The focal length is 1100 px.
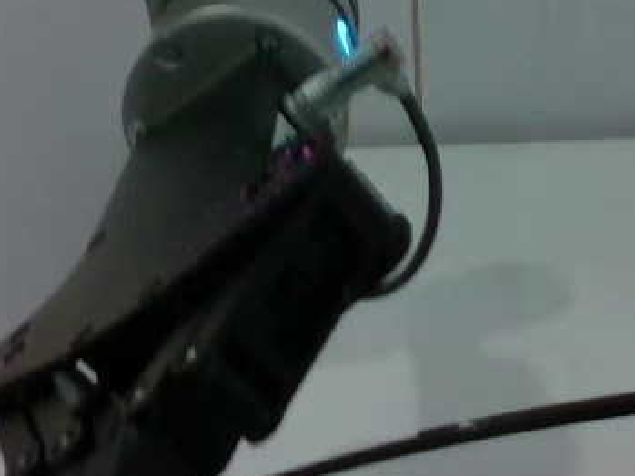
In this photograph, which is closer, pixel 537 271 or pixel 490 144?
pixel 537 271

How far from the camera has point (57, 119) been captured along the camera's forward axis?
2.533ft

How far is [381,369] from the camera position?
1.851ft

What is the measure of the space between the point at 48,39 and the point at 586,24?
0.357 meters

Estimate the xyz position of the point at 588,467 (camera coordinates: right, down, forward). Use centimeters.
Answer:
(12.2, 10.4, 49.9)

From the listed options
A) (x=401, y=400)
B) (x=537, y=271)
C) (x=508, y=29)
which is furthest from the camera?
(x=508, y=29)

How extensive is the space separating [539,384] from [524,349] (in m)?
0.027

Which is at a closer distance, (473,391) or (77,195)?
(473,391)

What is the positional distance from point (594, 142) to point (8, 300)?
1.506ft

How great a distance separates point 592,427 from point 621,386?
0.035 meters

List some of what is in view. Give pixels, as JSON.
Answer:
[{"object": "glasses", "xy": [521, 422]}]

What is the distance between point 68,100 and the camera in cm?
76.3

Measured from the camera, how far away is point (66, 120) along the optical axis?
773 millimetres

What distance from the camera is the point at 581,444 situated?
512mm

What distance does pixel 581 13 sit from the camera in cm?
71.3

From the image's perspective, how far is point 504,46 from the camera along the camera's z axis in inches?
28.66

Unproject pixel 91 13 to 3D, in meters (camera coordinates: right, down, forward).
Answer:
(-0.147, -0.147, 0.724)

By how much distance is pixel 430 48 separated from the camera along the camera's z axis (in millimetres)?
729
